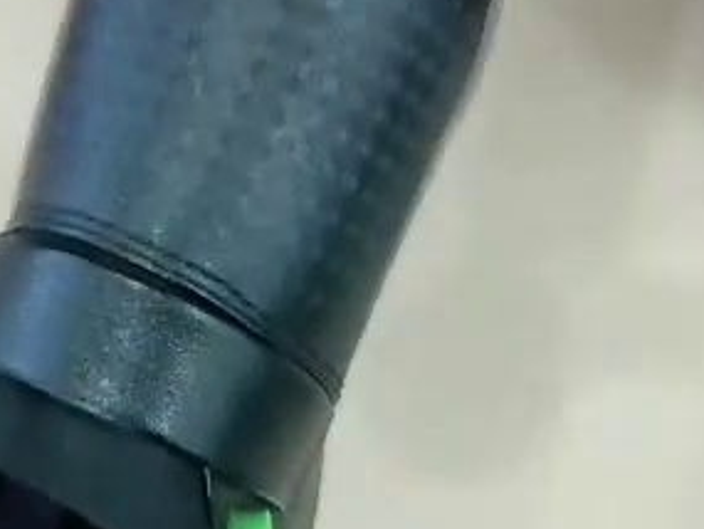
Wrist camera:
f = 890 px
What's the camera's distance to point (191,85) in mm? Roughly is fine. 128
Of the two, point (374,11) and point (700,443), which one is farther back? point (700,443)
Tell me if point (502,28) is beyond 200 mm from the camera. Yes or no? Yes
